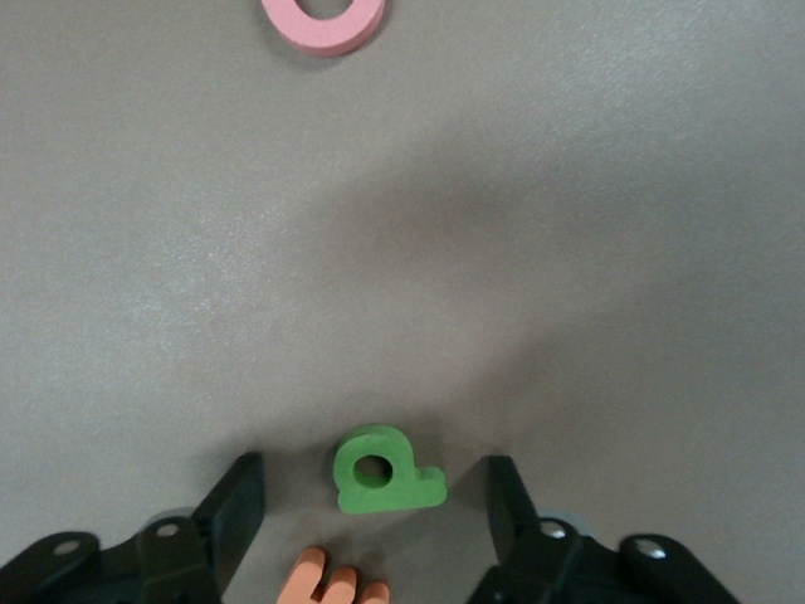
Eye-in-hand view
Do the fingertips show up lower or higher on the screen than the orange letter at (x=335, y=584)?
The fingertips are higher in the 2D image.
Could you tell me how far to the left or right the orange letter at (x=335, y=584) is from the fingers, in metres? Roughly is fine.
Maybe 0.01 metres to the left.
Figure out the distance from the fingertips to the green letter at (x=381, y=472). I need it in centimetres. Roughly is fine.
About 2 centimetres from the green letter at (x=381, y=472).
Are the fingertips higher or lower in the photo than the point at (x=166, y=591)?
In the photo, the fingertips appear higher than the point at (x=166, y=591).
